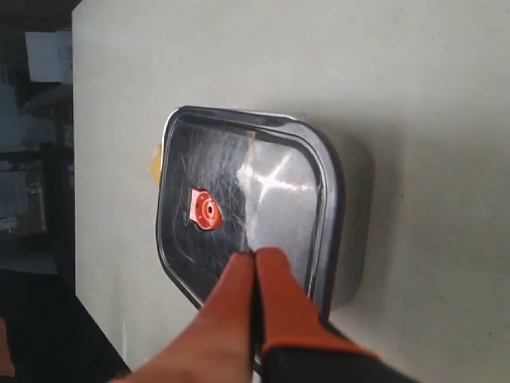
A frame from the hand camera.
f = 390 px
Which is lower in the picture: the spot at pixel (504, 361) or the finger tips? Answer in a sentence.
In the picture, the spot at pixel (504, 361) appears lower than the finger tips.
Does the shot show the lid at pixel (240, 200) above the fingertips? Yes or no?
Yes.
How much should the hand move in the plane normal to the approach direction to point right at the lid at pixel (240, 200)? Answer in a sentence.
The sideways and vertical offset from the gripper's axis to the lid at pixel (240, 200) is 1.0 centimeters left and 4.0 centimeters down.
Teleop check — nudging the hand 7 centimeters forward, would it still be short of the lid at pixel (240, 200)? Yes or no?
yes
